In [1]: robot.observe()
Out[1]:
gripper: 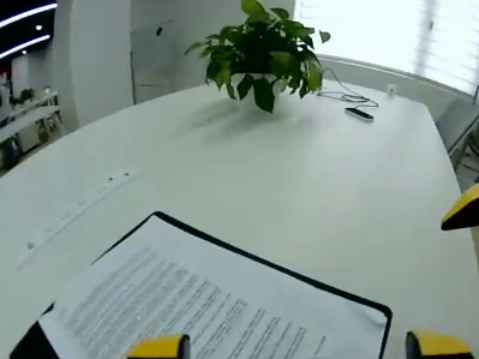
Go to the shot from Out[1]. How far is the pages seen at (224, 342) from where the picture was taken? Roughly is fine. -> 17 cm
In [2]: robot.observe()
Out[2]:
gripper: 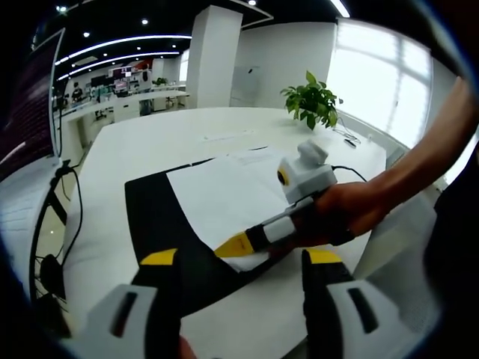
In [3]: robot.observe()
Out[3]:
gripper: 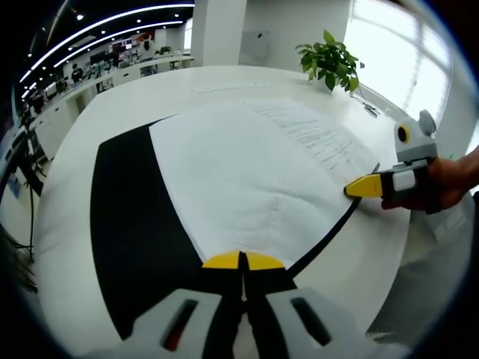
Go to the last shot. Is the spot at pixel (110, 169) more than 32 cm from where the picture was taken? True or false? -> false
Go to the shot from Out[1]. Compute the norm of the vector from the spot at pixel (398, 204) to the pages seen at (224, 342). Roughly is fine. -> 33 cm
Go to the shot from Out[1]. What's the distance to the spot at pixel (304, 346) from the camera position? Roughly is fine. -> 16 cm
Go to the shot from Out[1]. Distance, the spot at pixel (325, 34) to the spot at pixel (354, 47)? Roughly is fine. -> 156 cm
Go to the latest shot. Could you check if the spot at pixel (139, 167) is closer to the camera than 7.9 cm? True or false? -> false
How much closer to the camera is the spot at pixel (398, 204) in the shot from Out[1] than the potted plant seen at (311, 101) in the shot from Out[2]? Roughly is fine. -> 46 cm
